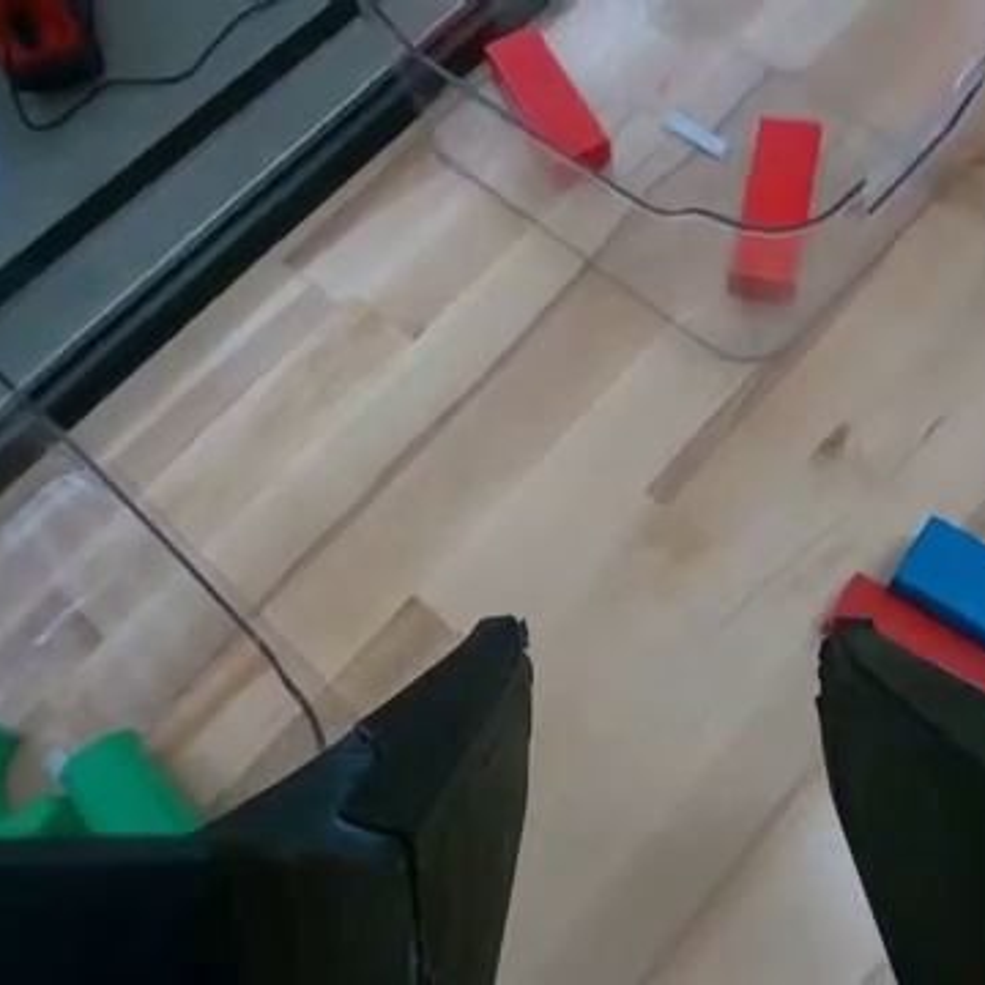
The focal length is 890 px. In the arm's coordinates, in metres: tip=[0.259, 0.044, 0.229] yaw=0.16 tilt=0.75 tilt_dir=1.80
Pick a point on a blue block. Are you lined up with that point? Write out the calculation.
Blue block: pixel (961, 578)
Going straight down, the gripper lands at: (665, 803)
Error right in the image ~ 0.109 m
Error up in the image ~ 0.074 m
Image right, in the arm's axes = (cos(yaw), sin(yaw)) = (cos(0.16), sin(0.16)) = (0.987, 0.159)
Image up, in the arm's axes = (-sin(yaw), cos(yaw)) = (-0.159, 0.987)
Move = error right * image right + error up * image up = 0.109 * (0.987, 0.159) + 0.074 * (-0.159, 0.987) = (0.096, 0.090) m
Goal = tip + move = (0.259, 0.044) + (0.096, 0.090) = (0.355, 0.134) m
Length of the move = sqrt(0.096**2 + 0.090**2) = 0.132 m
Lined up (within 0.02 m)? 0.132 >= 0.02, so no
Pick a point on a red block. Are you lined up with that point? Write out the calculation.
Red block: pixel (871, 603)
Going straight down, the gripper lands at: (665, 803)
Error right in the image ~ 0.079 m
Error up in the image ~ 0.069 m
Image right, in the arm's axes = (cos(yaw), sin(yaw)) = (cos(0.16), sin(0.16)) = (0.987, 0.159)
Image up, in the arm's axes = (-sin(yaw), cos(yaw)) = (-0.159, 0.987)
Move = error right * image right + error up * image up = 0.079 * (0.987, 0.159) + 0.069 * (-0.159, 0.987) = (0.067, 0.081) m
Goal = tip + move = (0.259, 0.044) + (0.067, 0.081) = (0.326, 0.125) m
Length of the move = sqrt(0.067**2 + 0.081**2) = 0.105 m
Lined up (within 0.02 m)? 0.105 >= 0.02, so no
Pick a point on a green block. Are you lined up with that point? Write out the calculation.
Green block: pixel (129, 797)
Going straight down, the gripper lands at: (665, 803)
Error right in the image ~ -0.190 m
Error up in the image ~ 0.000 m
Image right, in the arm's axes = (cos(yaw), sin(yaw)) = (cos(0.16), sin(0.16)) = (0.987, 0.159)
Image up, in the arm's axes = (-sin(yaw), cos(yaw)) = (-0.159, 0.987)
Move = error right * image right + error up * image up = -0.190 * (0.987, 0.159) + 0.000 * (-0.159, 0.987) = (-0.188, -0.030) m
Goal = tip + move = (0.259, 0.044) + (-0.188, -0.030) = (0.071, 0.014) m
Length of the move = sqrt((-0.188)**2 + (-0.030)**2) = 0.190 m
Lined up (within 0.02 m)? 0.190 >= 0.02, so no
